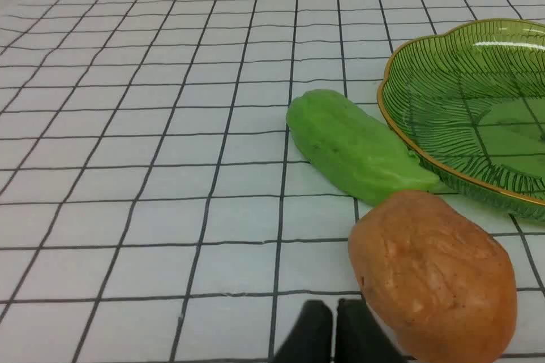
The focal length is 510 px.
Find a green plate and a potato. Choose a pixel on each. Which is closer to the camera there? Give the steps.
Green plate: at (533, 108), depth ≈ 40.8 cm
Potato: at (430, 263), depth ≈ 21.8 cm
Compare the depths: 21.8 < 40.8
Closer to the camera: potato
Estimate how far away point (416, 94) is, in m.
0.409
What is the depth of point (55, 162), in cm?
37.1
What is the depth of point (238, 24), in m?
0.548
